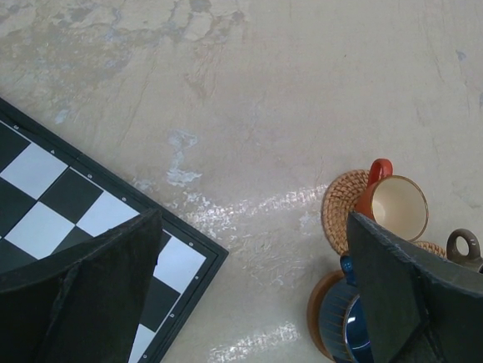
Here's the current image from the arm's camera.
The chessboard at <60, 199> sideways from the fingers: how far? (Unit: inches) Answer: For the chessboard at <60, 199>: 6.6 in to the left.
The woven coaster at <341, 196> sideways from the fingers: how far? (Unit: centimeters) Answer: Best guess: 8.6 cm to the right.
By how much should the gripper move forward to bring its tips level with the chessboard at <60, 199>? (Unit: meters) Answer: About 0.078 m, forward only.
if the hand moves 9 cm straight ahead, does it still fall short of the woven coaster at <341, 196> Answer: Yes
